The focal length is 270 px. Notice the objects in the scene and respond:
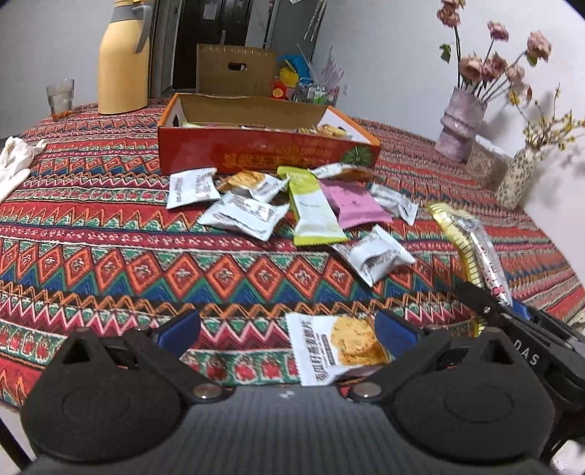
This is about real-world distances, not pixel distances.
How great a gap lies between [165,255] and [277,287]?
107mm

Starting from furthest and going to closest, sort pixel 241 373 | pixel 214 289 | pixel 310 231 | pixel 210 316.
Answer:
1. pixel 310 231
2. pixel 214 289
3. pixel 210 316
4. pixel 241 373

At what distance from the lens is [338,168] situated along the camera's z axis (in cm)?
34.3

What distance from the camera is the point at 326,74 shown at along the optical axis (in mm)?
2206

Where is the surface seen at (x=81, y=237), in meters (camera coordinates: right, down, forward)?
(-0.214, -0.007, 0.224)

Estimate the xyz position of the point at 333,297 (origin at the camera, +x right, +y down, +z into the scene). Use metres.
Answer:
(0.040, 0.047, 0.237)

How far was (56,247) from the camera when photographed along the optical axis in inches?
8.08

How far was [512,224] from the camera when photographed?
485 millimetres

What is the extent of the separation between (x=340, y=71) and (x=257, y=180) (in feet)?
7.009

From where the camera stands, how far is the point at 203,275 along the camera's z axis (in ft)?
0.747

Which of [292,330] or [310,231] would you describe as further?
[310,231]

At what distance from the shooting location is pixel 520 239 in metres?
0.438

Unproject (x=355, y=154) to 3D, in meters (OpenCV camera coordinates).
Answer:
(0.102, -0.136, 0.391)

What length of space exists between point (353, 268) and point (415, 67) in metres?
1.352

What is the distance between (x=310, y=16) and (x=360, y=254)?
3.243 m

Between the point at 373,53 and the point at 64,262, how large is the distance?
6.308 ft

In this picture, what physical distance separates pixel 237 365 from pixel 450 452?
0.161 m

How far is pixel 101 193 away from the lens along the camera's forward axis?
28.3cm

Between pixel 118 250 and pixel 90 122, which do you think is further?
pixel 90 122

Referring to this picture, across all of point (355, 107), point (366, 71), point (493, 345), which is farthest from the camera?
point (355, 107)

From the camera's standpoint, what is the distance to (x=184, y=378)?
0.209 ft

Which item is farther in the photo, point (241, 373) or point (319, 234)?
point (319, 234)

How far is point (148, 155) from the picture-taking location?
0.372m
